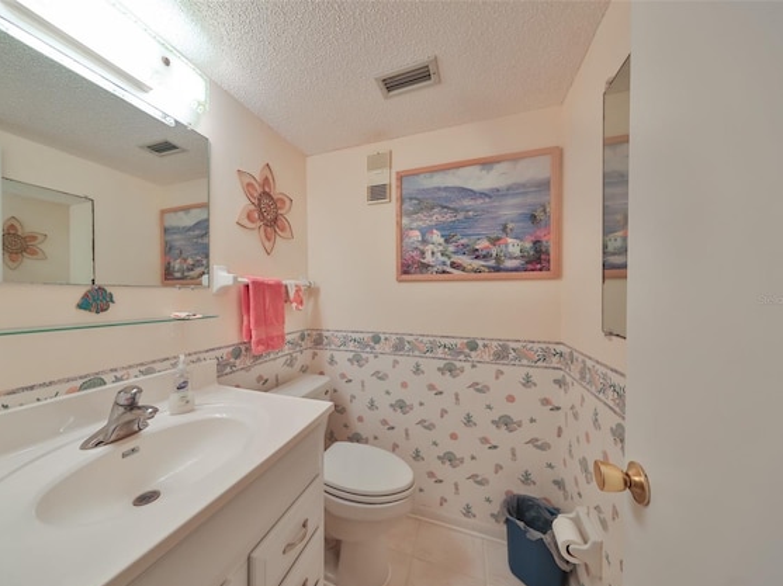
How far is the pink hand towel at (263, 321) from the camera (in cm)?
132.5
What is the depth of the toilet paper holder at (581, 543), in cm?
93.2
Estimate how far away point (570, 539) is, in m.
0.940
